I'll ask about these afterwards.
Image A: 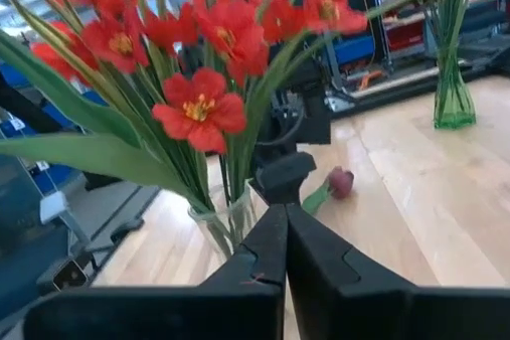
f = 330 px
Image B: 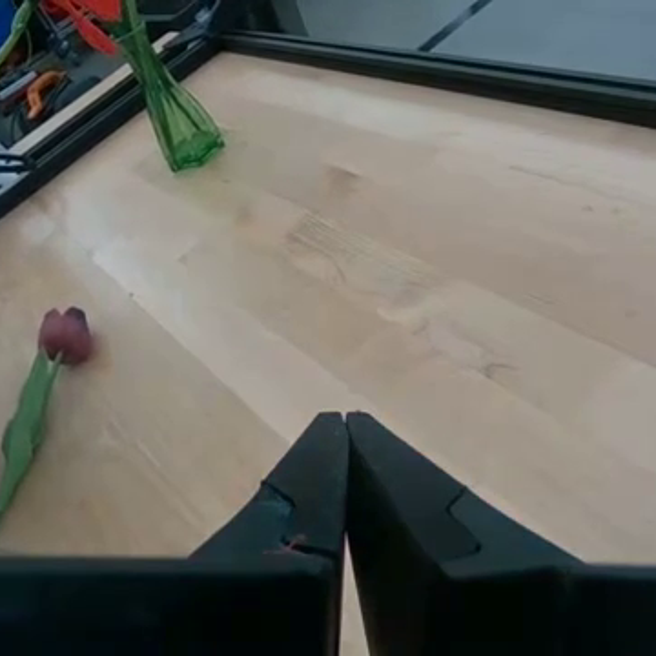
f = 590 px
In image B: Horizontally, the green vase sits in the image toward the left.
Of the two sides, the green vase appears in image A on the right.
